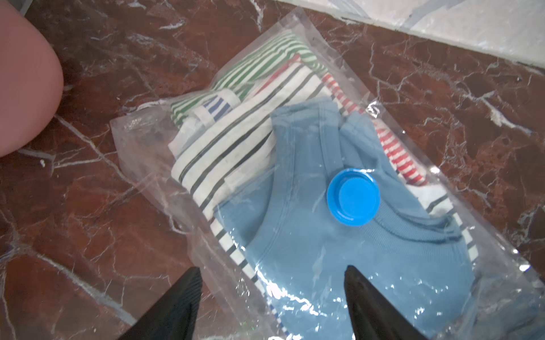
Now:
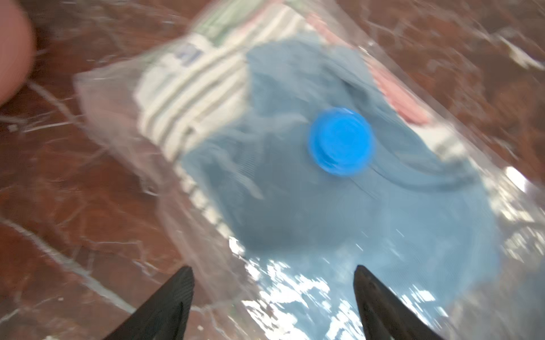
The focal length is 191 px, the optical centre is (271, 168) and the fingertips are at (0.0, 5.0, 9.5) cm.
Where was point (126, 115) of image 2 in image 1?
[156, 158]
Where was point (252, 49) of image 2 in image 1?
[278, 109]
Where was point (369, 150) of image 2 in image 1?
[375, 206]
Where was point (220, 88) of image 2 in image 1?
[249, 143]
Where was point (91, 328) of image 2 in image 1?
out of view
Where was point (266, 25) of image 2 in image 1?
[286, 83]
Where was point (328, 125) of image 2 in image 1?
[342, 183]
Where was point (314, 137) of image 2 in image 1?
[330, 192]
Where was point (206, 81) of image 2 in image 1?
[236, 135]
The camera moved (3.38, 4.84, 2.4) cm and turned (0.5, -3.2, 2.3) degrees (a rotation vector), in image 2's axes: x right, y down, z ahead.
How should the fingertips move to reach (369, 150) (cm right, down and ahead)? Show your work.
In image 1: (375, 206)
Lens distortion: small
With the camera's turn undone = (375, 206) rotated by (-0.5, 3.2, -2.3) degrees = (391, 204)
Parallax in y = 204 − 150 = 54 px
Pixels from centre = 204 − 168 = 36 px
Depth = (focal length × move down − pixels from centre × move ahead) / parallax = (191 × 4.84 − 36 × 2.4) / 54 = (924.44 − 86.4) / 54 = 838.04 / 54 = 15.5 cm
Right of the camera = (x − centre x) × depth / focal length = (369 − 271) × 15.5 / 191 = 8.0 cm
Down from the camera = (y − centre y) × depth / focal length = (150 − 168) × 15.5 / 191 = -1.5 cm
From the fingertips = (right, down, depth) − fingertips = (8.0, -1.5, 15.5) − (0.0, 5.0, 9.5) = (8.0, -6.5, 6.0) cm
Between the fingers? no
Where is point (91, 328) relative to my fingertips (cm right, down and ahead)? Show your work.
In image 1: out of view, so can't triangulate
Estimated depth ≈ 17.0 cm
Right of the camera ≈ -16.1 cm
Down from the camera ≈ 13.5 cm
From the fingertips = (right, down, depth) − fingertips = (-16.1, 13.5, 17.0) − (0.0, 5.0, 9.5) = (-16.1, 8.5, 7.5) cm
Between the fingers? no
